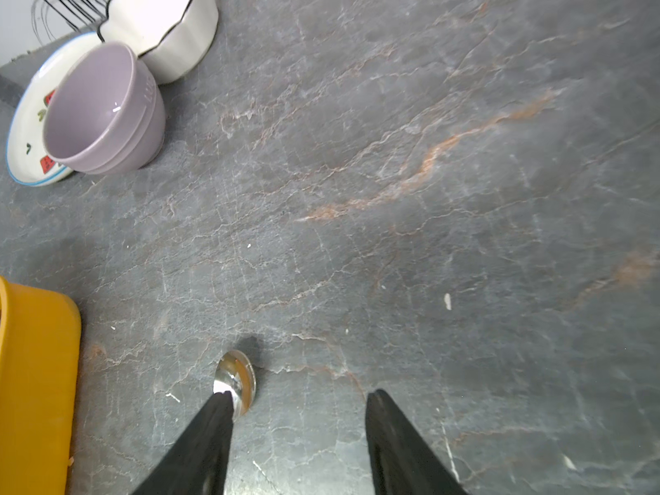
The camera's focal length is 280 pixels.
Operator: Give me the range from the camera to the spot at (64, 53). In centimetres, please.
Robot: 34.8cm
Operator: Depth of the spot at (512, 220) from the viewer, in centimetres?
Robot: 17.6cm
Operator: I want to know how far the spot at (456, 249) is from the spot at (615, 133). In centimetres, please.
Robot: 10.3cm
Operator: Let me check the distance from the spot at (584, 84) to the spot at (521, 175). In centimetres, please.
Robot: 6.3cm
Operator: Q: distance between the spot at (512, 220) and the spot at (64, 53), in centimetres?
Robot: 56.6cm
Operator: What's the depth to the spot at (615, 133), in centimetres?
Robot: 17.5cm
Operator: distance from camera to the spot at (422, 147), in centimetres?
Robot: 20.1cm
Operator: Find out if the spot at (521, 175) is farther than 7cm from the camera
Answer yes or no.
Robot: yes
